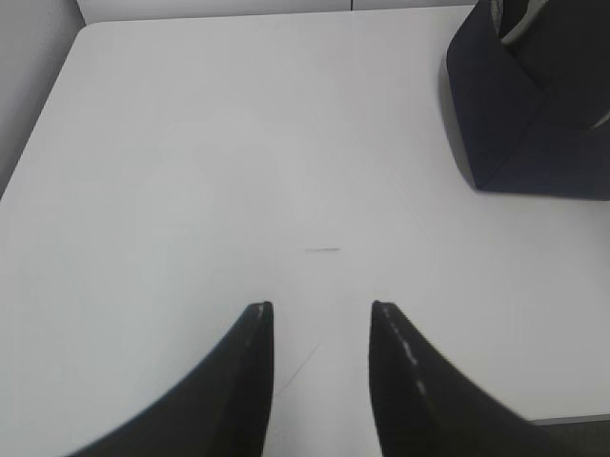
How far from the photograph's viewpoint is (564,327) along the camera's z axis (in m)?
0.379

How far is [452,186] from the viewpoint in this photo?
1.561 ft

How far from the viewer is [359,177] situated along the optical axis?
487 millimetres

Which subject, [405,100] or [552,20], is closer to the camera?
[552,20]

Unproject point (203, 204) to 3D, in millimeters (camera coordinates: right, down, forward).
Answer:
(-101, -9, 466)

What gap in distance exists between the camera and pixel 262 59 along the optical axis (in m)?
0.622

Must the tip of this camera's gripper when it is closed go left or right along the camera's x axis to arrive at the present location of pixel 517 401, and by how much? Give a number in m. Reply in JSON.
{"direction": "right", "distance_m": 0.151}

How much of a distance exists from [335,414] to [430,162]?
0.911ft

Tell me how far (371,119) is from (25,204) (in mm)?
375

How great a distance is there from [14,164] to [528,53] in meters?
0.541

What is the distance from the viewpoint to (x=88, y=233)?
44.4cm

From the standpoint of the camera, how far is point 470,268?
1.361 ft

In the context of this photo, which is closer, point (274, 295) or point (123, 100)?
point (274, 295)

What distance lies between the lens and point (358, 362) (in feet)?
1.193

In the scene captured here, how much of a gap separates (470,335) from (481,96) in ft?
0.781

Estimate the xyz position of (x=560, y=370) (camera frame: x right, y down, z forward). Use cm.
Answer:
(19.3, 11.9, 35.7)

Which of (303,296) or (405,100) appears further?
(405,100)

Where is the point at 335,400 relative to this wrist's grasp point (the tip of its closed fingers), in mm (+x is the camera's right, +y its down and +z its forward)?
(19, 102, 226)

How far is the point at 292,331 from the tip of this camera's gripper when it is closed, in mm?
268

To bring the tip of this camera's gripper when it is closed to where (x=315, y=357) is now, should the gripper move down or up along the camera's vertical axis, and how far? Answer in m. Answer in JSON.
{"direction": "down", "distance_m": 0.078}

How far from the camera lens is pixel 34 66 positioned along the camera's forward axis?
0.578 m

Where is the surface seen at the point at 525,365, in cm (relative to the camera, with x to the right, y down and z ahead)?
(16.8, 11.6, 36.1)

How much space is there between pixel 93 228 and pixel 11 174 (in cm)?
16.3

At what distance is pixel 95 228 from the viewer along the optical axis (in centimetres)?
44.8

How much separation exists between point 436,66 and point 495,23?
15.4cm
